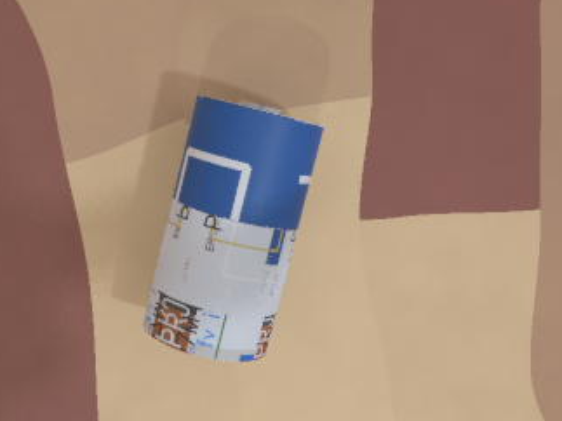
Operator: Tell me which of pixel (341, 105) and the battery located at (230, 230) sits nearer to the lens.
Robot: the battery located at (230, 230)
Operator: What is the Euclidean distance between pixel (414, 173) and the battery located at (230, 230) in cm?
Robot: 6.9cm
Operator: What's the range from the camera to pixel (357, 181) in cm?
Robot: 22.2cm
Operator: What depth does the camera see pixel (371, 105) at in cm?
Robot: 21.9cm
